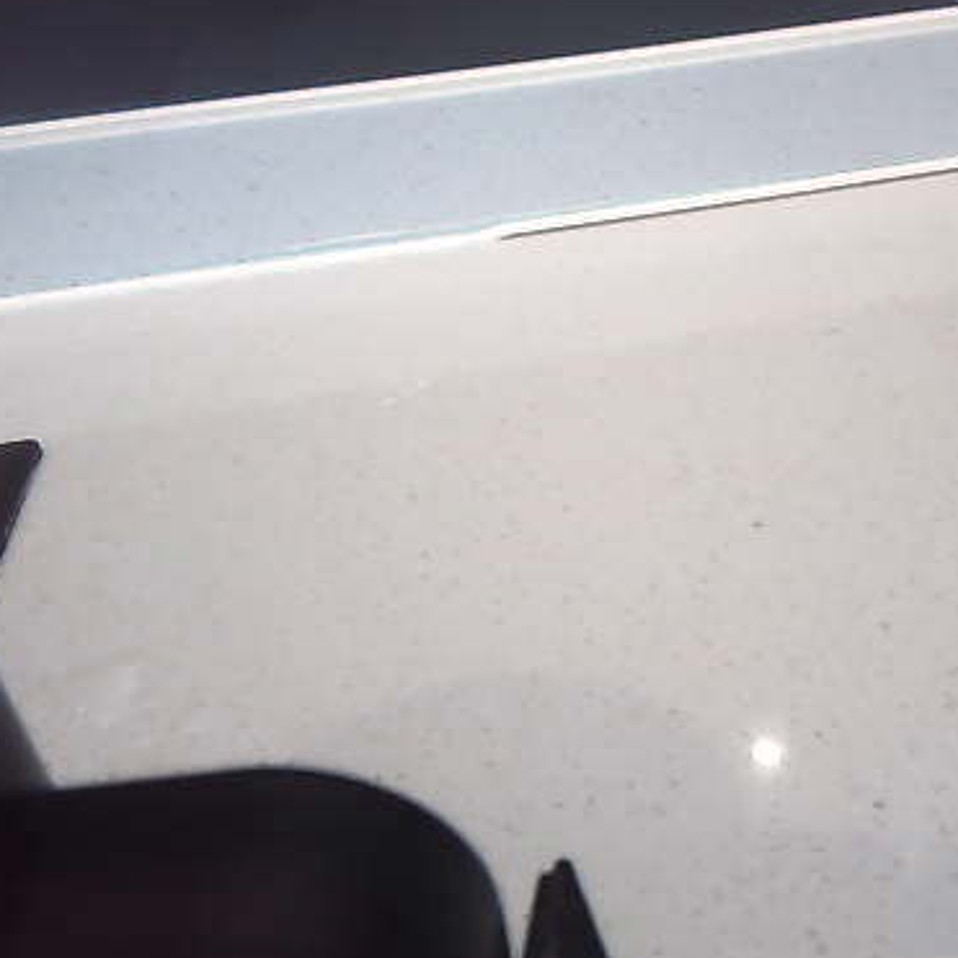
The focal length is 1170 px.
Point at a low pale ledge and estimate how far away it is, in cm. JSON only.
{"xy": [553, 151], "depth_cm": 41.5}
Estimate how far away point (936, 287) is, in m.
0.37
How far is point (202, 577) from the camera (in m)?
0.27
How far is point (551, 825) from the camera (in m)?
0.20
